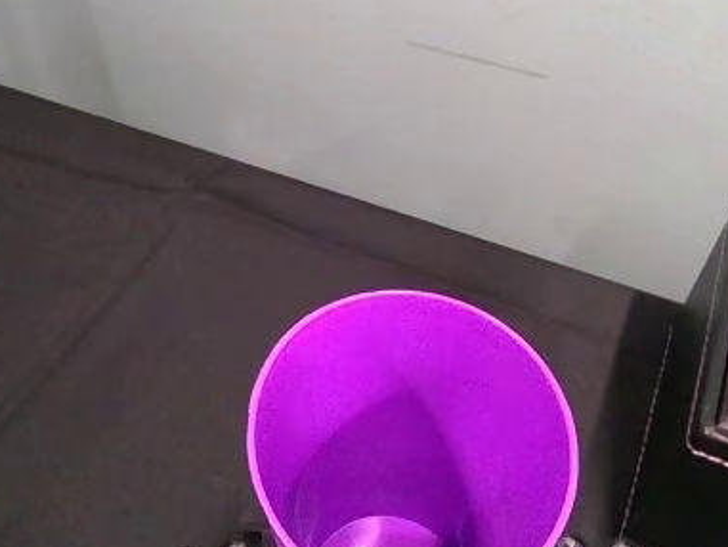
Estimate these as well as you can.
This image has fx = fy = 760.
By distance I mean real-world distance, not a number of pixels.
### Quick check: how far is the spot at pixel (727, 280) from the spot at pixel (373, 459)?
Approximately 16.7 centimetres.

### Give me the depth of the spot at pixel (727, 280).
Approximately 28.1 centimetres.

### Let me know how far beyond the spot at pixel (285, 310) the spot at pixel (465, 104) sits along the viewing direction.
Approximately 29.4 centimetres.

